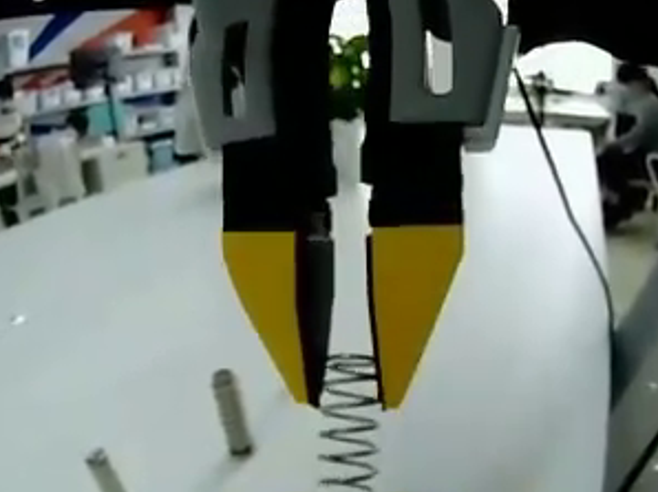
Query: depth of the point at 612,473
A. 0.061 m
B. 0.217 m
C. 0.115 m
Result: B. 0.217 m
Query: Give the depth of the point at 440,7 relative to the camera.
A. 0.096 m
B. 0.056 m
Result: A. 0.096 m
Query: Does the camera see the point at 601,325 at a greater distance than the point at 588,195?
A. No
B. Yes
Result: A. No
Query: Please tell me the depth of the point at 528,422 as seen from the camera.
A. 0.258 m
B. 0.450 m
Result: A. 0.258 m
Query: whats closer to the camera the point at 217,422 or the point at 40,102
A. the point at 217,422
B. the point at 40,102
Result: A. the point at 217,422
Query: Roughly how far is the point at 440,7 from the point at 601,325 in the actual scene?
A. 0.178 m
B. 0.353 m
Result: B. 0.353 m
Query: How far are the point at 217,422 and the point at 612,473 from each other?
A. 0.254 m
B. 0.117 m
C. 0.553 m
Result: A. 0.254 m
